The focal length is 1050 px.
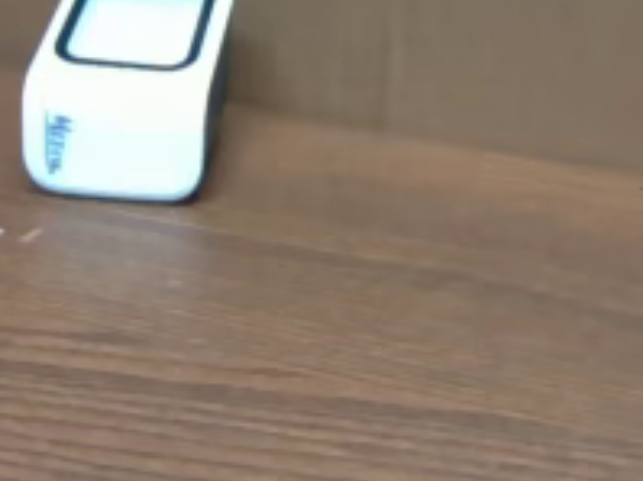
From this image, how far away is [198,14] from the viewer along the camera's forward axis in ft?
1.884

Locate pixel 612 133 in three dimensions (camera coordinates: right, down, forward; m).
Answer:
(0.175, -0.064, 0.610)

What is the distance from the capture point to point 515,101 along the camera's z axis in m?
0.621

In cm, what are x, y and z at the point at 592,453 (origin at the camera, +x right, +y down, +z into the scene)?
(10.3, 8.1, 39.0)

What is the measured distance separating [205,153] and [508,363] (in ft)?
0.692

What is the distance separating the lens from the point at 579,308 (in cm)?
48.0

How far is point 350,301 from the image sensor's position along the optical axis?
480 mm

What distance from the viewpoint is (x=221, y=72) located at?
1.899 ft

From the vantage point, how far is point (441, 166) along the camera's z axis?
2.012 ft

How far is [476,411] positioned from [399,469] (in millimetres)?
46

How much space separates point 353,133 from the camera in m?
0.646

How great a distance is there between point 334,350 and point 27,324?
0.414 feet

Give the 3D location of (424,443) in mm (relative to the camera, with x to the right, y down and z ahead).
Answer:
(40, 76, 394)

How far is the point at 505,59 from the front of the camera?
24.07 inches

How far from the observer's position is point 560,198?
22.86 inches
